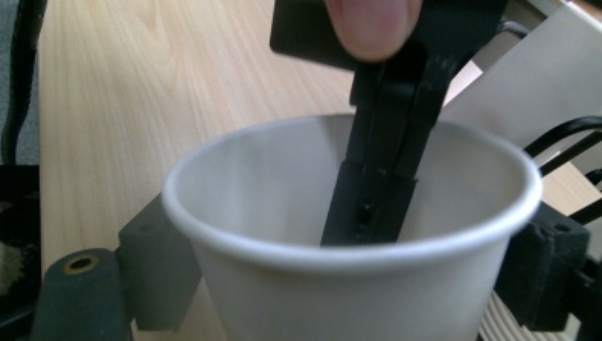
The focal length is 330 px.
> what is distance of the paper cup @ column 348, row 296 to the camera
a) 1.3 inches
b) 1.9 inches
b
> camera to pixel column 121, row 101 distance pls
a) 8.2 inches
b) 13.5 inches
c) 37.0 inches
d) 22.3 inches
a
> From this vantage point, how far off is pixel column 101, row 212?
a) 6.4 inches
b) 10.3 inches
a
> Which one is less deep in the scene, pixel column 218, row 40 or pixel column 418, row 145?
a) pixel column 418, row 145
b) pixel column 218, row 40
a
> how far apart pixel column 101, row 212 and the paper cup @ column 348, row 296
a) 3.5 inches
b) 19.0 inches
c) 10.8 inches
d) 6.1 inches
d
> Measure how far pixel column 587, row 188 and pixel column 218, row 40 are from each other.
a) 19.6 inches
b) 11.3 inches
a
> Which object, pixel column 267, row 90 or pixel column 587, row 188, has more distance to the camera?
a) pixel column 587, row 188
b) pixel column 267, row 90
a
